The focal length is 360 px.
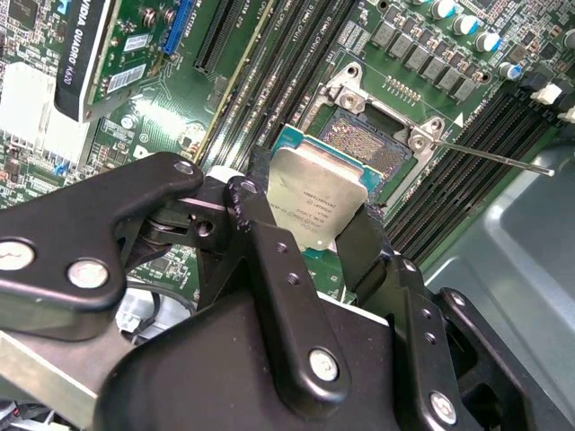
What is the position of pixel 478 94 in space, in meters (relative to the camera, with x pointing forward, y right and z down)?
(0.187, 0.102, -0.063)

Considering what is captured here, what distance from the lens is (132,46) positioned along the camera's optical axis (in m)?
0.13

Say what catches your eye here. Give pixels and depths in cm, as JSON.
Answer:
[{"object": "cpu", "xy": [314, 192], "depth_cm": 14.9}]

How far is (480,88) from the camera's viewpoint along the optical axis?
18.5 centimetres

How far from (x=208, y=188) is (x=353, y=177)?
61mm

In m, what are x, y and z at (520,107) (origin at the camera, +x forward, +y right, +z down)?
(0.189, 0.126, -0.057)

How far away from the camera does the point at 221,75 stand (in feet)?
0.60

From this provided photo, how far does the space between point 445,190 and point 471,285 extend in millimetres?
58

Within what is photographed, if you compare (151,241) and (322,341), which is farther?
(151,241)

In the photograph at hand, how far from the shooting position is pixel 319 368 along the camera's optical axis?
0.06 m

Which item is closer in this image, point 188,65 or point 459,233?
point 188,65

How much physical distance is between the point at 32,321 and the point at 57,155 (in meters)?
0.18

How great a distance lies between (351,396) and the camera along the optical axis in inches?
2.63

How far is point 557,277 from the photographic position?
0.17m

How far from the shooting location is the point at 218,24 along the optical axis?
17.0cm

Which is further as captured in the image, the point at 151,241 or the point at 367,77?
the point at 367,77

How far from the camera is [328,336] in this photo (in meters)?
0.07

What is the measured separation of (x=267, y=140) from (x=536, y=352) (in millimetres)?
166
